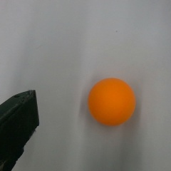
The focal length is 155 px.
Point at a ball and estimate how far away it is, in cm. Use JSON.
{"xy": [112, 102], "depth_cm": 11.6}
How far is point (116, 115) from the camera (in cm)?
11.8
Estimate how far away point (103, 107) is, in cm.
11.7
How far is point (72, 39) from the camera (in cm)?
17.1
